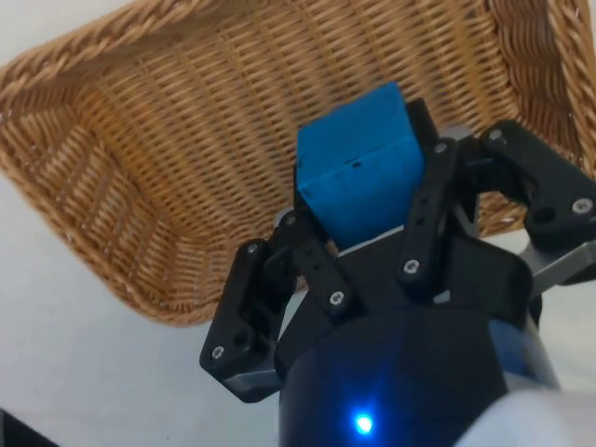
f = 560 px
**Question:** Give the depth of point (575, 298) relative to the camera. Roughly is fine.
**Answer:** The depth is 44 cm.

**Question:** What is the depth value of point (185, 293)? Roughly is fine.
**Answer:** Looks like 39 cm.

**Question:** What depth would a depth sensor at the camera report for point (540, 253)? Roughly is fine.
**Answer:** About 15 cm.

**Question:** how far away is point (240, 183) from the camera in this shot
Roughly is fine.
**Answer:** About 37 cm from the camera.

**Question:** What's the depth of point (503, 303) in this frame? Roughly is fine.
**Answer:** That's 12 cm.

